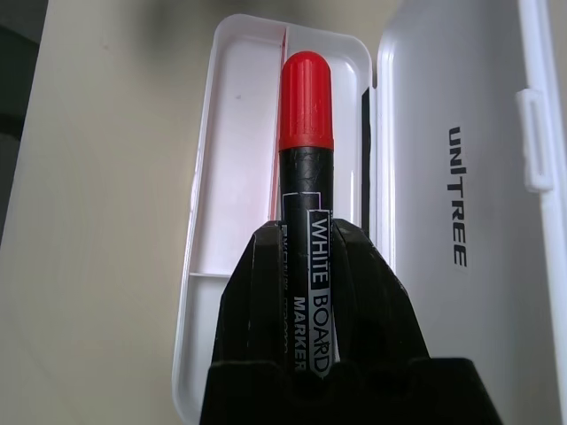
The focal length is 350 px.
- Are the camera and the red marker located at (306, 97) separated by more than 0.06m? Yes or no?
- yes
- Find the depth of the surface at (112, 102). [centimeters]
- The surface at (112, 102) sits about 17.4cm away.
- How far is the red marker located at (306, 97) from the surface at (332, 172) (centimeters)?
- Looks like 2.4cm.
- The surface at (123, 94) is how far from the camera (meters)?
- Approximately 0.176m.
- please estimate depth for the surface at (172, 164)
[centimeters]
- It's 17.4cm away.
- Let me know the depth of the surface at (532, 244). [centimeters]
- Maybe 9.3cm.
